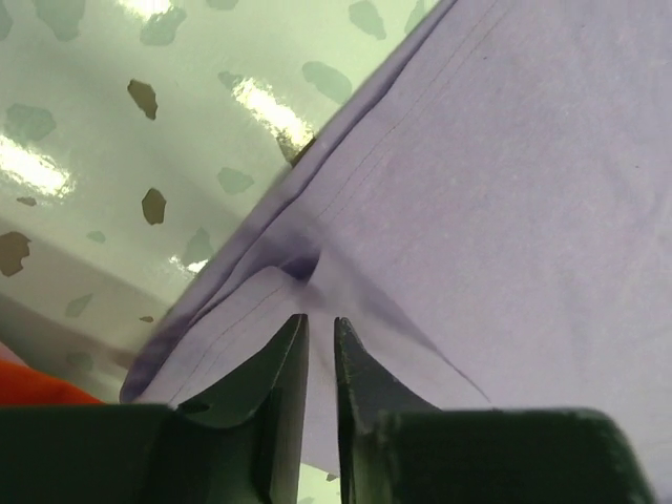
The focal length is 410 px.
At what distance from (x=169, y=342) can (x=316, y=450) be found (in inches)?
4.49

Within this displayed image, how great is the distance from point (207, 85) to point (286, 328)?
0.088 metres

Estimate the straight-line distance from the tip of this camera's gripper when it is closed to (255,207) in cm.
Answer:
5.4

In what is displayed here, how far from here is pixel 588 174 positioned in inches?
8.69

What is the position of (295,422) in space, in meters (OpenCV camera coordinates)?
(-0.012, 0.044, 0.106)

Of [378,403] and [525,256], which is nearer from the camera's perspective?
[378,403]

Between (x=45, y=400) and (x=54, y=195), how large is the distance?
2.66 inches

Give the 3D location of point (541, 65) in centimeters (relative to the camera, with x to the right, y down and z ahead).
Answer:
(9.0, -8.6, 18.3)

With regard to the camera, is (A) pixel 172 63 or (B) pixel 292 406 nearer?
(B) pixel 292 406

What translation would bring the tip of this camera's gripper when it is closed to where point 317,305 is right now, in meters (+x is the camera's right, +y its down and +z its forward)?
(-0.004, -0.001, 0.046)

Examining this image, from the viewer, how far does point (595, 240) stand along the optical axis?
245 millimetres

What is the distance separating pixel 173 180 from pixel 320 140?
0.058 m

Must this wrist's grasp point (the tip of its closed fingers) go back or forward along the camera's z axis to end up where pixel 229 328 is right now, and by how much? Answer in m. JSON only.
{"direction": "forward", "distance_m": 0.035}

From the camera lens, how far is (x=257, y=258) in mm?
173

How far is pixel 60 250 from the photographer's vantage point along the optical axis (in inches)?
5.80

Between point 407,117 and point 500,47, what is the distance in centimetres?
5.0

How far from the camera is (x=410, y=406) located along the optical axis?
0.248ft

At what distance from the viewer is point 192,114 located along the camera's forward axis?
144mm

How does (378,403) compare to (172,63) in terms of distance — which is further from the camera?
(172,63)

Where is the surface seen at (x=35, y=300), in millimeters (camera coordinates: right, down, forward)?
(-115, 17, 152)

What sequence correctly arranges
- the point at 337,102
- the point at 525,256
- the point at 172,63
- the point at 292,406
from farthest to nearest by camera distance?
the point at 525,256, the point at 337,102, the point at 172,63, the point at 292,406

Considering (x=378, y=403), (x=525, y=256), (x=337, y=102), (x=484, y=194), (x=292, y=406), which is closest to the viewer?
(x=378, y=403)

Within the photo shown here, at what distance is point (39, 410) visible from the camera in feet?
0.110

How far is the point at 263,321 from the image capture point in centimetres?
18.8

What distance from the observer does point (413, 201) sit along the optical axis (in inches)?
7.46

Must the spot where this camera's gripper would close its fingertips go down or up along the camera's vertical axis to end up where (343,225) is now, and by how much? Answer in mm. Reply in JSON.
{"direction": "up", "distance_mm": 38}
